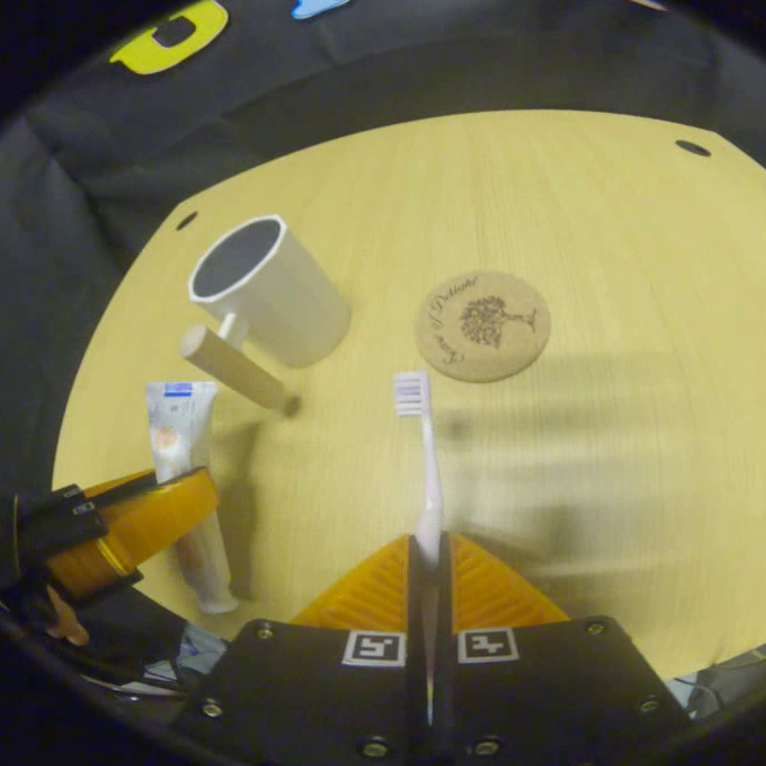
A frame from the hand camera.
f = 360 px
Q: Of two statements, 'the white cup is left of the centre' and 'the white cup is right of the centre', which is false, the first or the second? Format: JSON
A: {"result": "the second"}
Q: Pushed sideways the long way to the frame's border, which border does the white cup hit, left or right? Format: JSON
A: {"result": "right"}
